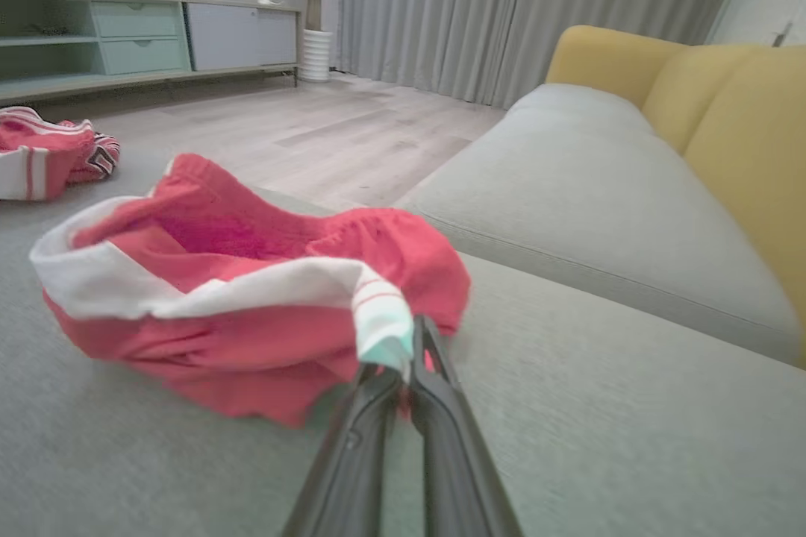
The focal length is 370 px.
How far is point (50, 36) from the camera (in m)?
1.432
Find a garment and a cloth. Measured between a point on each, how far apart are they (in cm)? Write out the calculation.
Garment: at (207, 286), depth ≈ 14.0 cm
Cloth: at (27, 155), depth ≈ 28.3 cm
Gap in the image plane ≈ 25.4 cm
Depth gap = 28.3 − 14.0 = 14.3 cm
Total distance = √(gap in the image plane² + depth gap²) = √(25.4² + 14.3²) = 29.1 cm
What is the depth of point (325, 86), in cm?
301.5
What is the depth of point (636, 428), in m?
0.205
